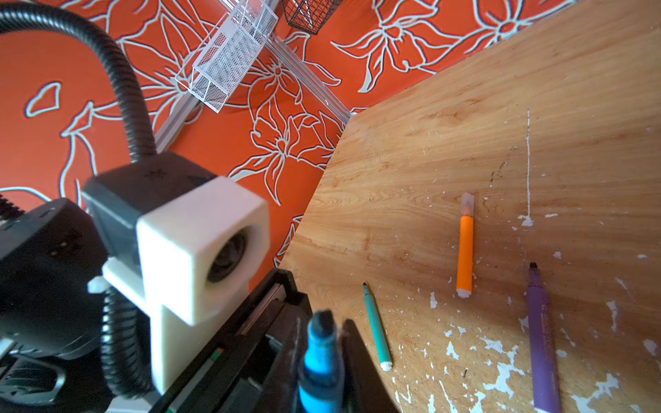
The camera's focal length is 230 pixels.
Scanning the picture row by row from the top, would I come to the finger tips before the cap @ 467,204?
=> no
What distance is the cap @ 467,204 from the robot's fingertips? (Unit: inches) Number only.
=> 12.1
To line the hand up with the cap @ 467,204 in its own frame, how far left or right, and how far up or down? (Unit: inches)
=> right: 8.1, down: 2.4
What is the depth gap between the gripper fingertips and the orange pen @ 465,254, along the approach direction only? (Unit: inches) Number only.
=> 6.5
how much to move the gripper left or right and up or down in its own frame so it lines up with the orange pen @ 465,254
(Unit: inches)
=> right: 7.1, down: 3.9
